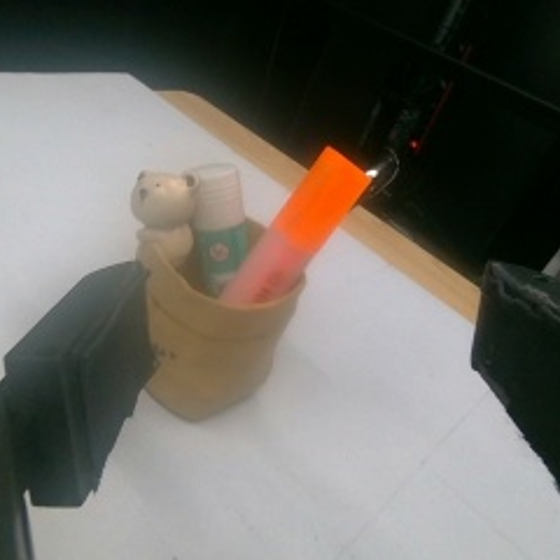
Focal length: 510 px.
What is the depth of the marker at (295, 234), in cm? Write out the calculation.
Real size ≈ 2.3 cm
Endpoints: (275, 220), (318, 251)
Size in pixels = √((318 − 275)² + (251 − 220)²) = 53 px
Depth = focal length × real size ÷ size in pixels = 510 × 2.3 ÷ 53 = 22.1 cm
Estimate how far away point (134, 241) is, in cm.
34.5
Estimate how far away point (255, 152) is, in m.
0.566
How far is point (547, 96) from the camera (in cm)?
146.5
